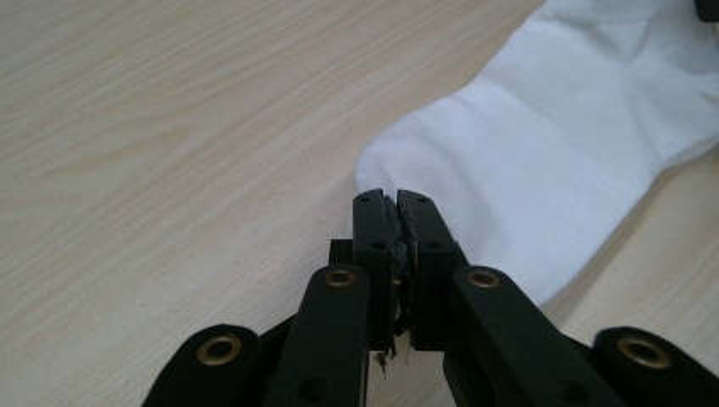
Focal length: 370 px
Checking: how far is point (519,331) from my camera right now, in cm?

5.8

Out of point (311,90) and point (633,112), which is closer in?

point (633,112)

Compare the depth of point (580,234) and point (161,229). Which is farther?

point (161,229)

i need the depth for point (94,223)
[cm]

15.4

